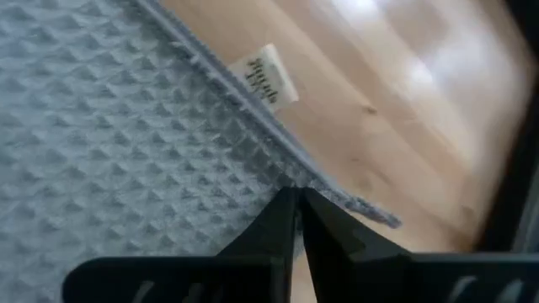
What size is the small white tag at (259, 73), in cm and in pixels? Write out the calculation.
True size ≈ 2.5 cm
Edges: (250, 54), (277, 109)
Size in pixels = √((277 - 250)² + (109 - 54)²) = 61 px
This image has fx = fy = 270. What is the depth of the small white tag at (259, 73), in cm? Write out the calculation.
Depth = focal length × true size / size in pixels = 270 × 2.5 / 61 = 11.1 cm
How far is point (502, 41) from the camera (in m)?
0.20
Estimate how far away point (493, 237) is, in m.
0.18
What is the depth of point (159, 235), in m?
0.09
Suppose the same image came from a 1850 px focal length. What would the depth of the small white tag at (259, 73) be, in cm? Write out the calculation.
Depth = focal length × true size / size in pixels = 1850 × 2.5 / 61 = 75.8 cm
